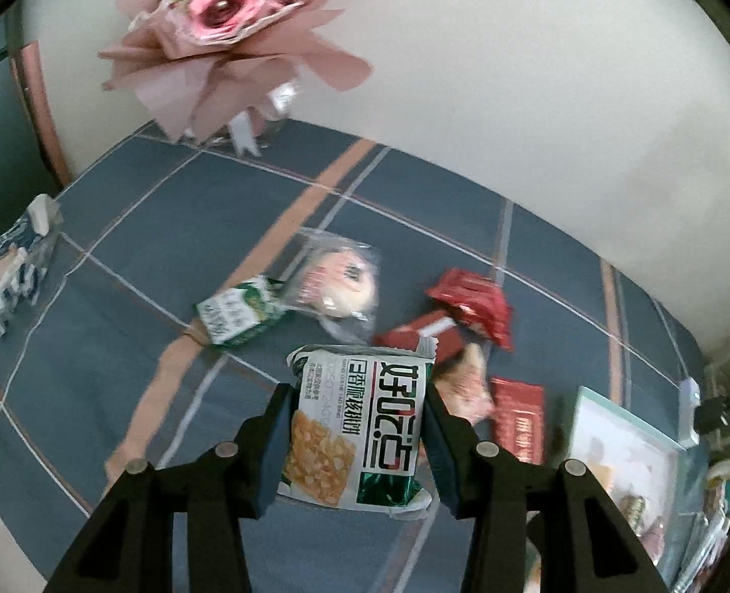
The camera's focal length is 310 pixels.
Do you have the table in sight? (Y/N)
Answer: Y
